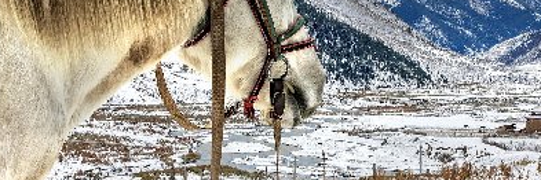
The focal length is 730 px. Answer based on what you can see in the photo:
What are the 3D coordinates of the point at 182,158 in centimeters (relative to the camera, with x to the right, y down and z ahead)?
(-436, 340, 3625)

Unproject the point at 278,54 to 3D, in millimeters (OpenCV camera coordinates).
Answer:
(34, -146, 2972)

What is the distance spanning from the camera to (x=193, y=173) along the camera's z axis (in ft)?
94.9

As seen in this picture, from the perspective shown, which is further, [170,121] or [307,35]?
[170,121]

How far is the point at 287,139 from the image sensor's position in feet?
153

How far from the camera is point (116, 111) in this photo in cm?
7346

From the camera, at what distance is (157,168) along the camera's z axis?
32174mm

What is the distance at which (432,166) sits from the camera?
32.1 metres

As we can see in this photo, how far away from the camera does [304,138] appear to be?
47944 mm

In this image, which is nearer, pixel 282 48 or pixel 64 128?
pixel 64 128

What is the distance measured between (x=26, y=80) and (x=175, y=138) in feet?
156

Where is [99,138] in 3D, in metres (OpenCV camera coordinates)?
(-10.85, 3.06, 46.72)

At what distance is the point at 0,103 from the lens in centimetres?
172

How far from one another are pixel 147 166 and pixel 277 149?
3001 cm

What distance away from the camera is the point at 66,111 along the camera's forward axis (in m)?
2.15

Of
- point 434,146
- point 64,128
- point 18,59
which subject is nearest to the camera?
point 18,59

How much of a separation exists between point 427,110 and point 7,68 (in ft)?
260

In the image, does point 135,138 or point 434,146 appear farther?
point 135,138

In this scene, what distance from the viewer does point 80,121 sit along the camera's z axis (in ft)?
7.94

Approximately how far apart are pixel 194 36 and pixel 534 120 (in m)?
45.1

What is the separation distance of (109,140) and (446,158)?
21330 mm

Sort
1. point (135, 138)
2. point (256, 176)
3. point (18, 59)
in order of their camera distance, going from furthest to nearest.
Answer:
point (135, 138)
point (256, 176)
point (18, 59)

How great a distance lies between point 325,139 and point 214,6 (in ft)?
147
